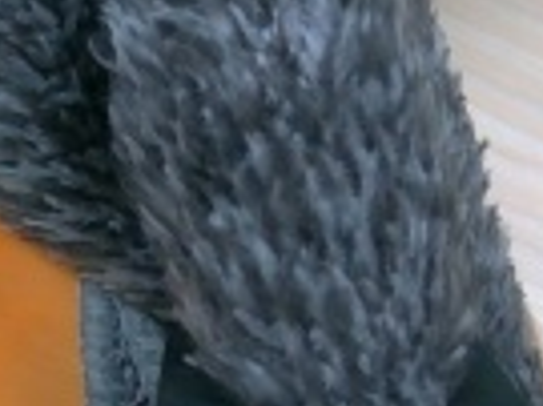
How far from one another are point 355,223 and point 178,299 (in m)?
0.018

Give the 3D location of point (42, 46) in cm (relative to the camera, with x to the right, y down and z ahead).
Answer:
(-2.1, -1.4, 8.1)

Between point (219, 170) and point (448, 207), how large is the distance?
0.80 inches

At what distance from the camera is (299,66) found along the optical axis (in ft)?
0.240

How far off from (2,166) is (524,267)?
189 mm

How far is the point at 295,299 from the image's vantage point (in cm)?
7.2

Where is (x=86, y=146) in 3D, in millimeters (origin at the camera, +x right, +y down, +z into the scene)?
(-18, -5, 85)

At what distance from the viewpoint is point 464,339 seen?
8.0 centimetres

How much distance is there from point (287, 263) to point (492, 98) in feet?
0.709

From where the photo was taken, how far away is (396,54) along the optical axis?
7.6 centimetres

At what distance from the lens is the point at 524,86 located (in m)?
0.279

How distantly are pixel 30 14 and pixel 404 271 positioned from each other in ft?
0.133

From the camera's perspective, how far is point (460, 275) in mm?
79

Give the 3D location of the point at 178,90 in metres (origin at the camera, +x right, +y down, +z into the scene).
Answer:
(-0.008, -0.009, 0.075)

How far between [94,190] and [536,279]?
0.598ft

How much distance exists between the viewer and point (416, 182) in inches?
2.95

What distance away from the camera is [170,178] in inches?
2.98

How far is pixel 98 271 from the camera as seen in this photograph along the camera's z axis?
9.1 centimetres
